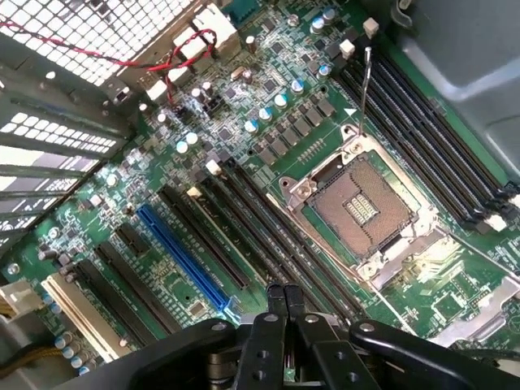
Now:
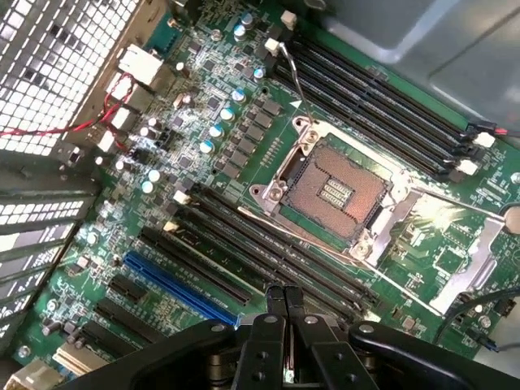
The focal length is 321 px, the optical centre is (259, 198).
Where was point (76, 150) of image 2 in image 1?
[126, 90]
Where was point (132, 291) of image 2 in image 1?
[136, 243]
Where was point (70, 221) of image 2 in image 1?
[96, 157]
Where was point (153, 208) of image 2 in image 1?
[180, 169]
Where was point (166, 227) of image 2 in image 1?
[189, 192]
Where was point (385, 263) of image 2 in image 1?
[386, 290]
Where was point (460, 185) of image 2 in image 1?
[482, 238]
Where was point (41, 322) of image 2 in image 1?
[38, 246]
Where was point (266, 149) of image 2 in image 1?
[308, 146]
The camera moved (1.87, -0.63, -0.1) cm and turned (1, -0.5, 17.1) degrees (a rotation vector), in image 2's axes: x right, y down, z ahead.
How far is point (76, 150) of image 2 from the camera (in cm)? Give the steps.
Match in image 1: (126, 90)
Lens distortion: small
With the camera's turn undone = (126, 90) rotated by (-1, 0.5, -17.1) degrees = (105, 140)
Shift in x = 105 - 76 = 29 px
Pixels from centre = 105 - 259 = -154 px
Depth = (focal length * move right - pixels from centre * move ahead) / shift = (321 * 1.87 - (-154) * (-0.1)) / 29 = (600.27 - 15.4) / 29 = 584.87 / 29 = 20.2 cm
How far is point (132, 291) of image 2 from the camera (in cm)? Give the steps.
Match in image 1: (136, 243)
Lens distortion: small
With the camera's turn undone = (136, 243) rotated by (-1, 0.5, -17.1) degrees = (158, 282)
Shift in x = 158 - 132 = 26 px
Pixels from centre = 158 - 259 = -101 px
Depth = (focal length * move right - pixels from centre * move ahead) / shift = (321 * 1.87 - (-101) * (-0.1)) / 26 = (600.27 - 10.1) / 26 = 590.17 / 26 = 22.7 cm
